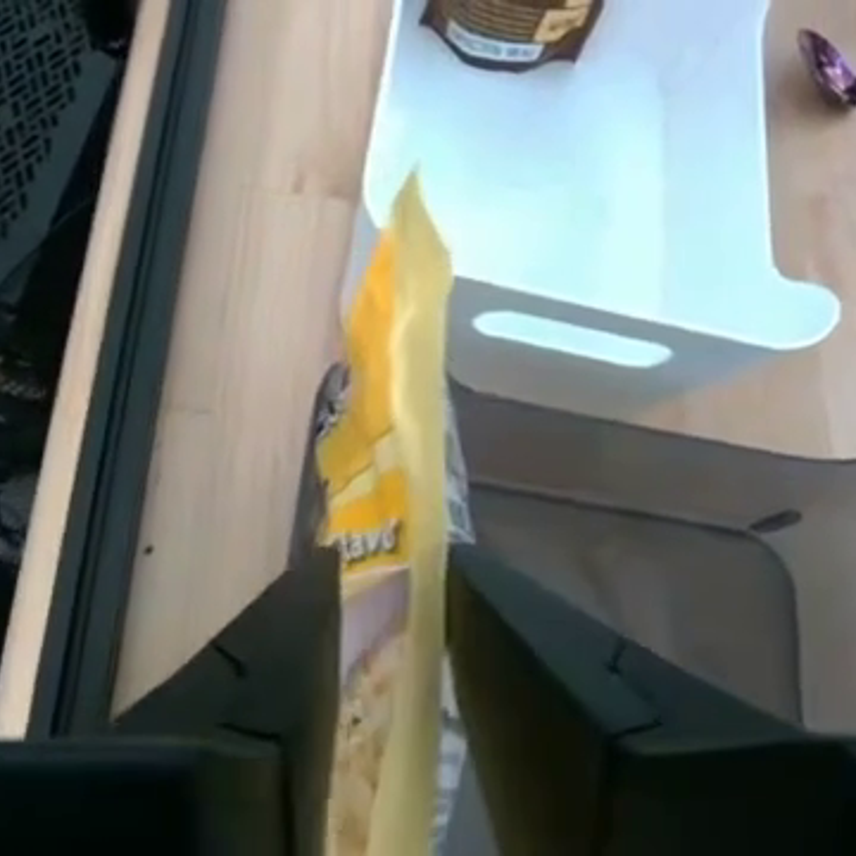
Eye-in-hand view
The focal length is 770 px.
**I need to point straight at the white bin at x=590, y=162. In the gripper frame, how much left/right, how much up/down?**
right 102 millimeters, up 53 millimeters

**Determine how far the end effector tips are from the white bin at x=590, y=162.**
266 millimeters

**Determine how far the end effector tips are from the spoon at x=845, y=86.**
367 millimeters

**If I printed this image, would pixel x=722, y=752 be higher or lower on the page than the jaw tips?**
lower

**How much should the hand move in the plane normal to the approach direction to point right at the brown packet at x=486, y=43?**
right 58 millimeters, up 99 millimeters

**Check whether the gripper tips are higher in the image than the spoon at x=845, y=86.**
no

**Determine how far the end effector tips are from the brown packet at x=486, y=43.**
275 millimeters

